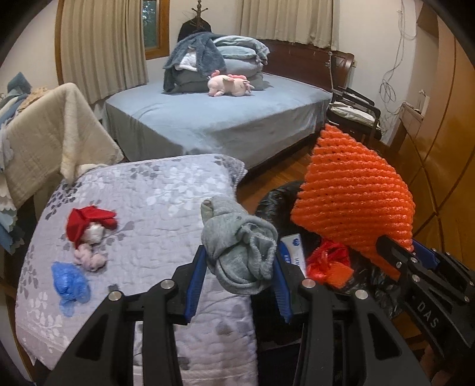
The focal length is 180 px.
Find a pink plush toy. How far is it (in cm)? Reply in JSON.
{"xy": [229, 86], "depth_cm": 104.1}
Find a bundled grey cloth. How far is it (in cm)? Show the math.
Position in the image: (237, 249)
Endpoints: (203, 245), (276, 244)
Size in pixels = sqrt((276 - 203)^2 + (245 - 244)^2) = 73 px
Real size ≈ 4.5 cm
Depth = focal length * real size / size in pixels = 180 * 4.5 / 73 = 11.1 cm
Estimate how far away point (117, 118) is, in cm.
118.1
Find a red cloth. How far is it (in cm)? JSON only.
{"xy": [86, 220], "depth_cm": 24.8}
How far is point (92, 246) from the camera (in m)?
0.271
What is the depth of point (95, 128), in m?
0.457
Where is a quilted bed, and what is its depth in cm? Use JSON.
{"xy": [142, 190], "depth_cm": 37.9}
